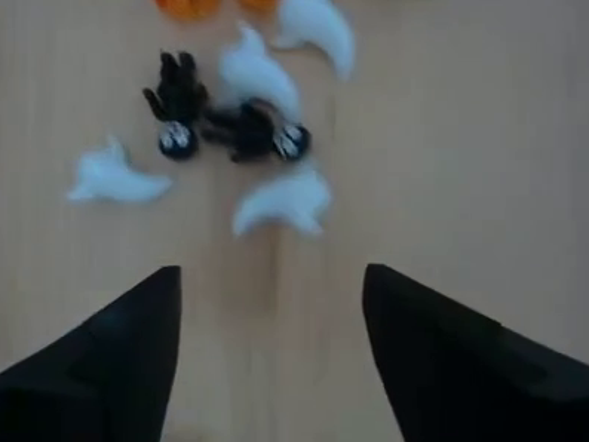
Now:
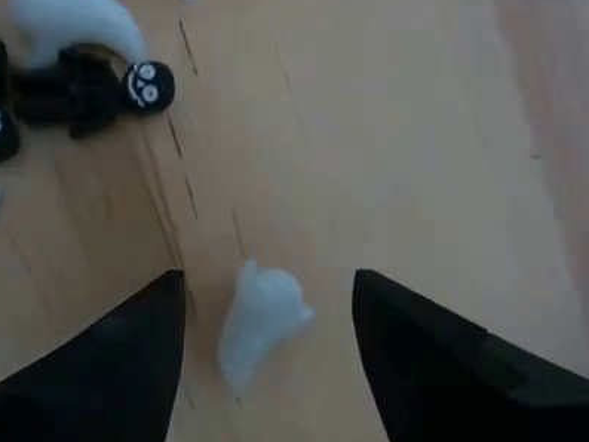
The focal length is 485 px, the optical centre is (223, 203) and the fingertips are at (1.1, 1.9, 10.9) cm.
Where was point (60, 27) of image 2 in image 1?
[246, 86]
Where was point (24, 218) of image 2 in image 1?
[184, 201]
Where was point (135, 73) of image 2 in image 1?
[285, 131]
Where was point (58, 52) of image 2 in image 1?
[241, 101]
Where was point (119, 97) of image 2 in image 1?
[269, 142]
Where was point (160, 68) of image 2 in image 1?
[303, 132]
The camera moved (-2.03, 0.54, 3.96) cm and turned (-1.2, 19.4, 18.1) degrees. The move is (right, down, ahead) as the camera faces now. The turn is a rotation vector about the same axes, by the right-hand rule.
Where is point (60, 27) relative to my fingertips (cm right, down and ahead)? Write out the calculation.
In image 1: (246, 86)
Lens distortion: small
Without the rotation = (246, 86) rotated by (1.2, -19.4, -18.1) degrees = (37, 94)
Shift in y = 94 − 27 = 67 px
Pixels from centre = 94 − 203 = -109 px
Depth = (focal length × move down − pixels from centre × move ahead) / shift = (485 × 0.54 − (-109) × 3.96) / 67 = (261.9 − (-431.64)) / 67 = 693.54 / 67 = 10.4 cm
Right of the camera = (x − centre x) × depth / focal length = (60 − 223) × 10.4 / 485 = -3.5 cm
Down from the camera = (y − centre y) × depth / focal length = (27 − 203) × 10.4 / 485 = -3.8 cm
Offset = (right, down, depth) − fingertips = (-3.5, -3.8, 10.4) − (1.1, 1.9, 10.9) = (-4.6, -5.7, -0.5) cm
Between the fingers? no
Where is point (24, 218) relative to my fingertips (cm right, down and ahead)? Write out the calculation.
In image 1: (184, 201)
Lens distortion: small
Without the rotation = (184, 201) rotated by (1.2, -19.4, -18.1) degrees = (10, 231)
Shift in x = 10 − 24 = -14 px
Pixels from centre = 10 − 223 = -213 px
Depth = (focal length × move right − pixels from centre × move ahead) / shift = (485 × (-2.03) − (-213) × 3.96) / (-14) = (-984.55 − (-843.48)) / (-14) = -141.07 / (-14) = 10.1 cm
Right of the camera = (x − centre x) × depth / focal length = (24 − 223) × 10.1 / 485 = -4.1 cm
Down from the camera = (y − centre y) × depth / focal length = (218 − 203) × 10.1 / 485 = 0.3 cm
Offset = (right, down, depth) − fingertips = (-4.1, 0.3, 10.1) − (1.1, 1.9, 10.9) = (-5.2, -1.6, -0.8) cm
Between the fingers? no
